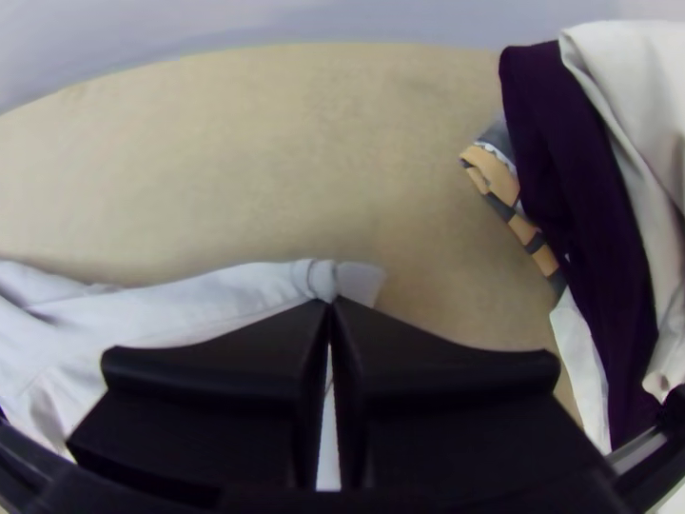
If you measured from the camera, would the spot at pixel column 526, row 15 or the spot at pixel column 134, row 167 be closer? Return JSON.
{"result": "spot at pixel column 134, row 167"}
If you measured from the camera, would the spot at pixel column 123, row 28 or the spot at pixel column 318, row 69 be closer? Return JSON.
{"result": "spot at pixel column 318, row 69"}
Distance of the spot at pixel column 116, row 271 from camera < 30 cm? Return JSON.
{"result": true}
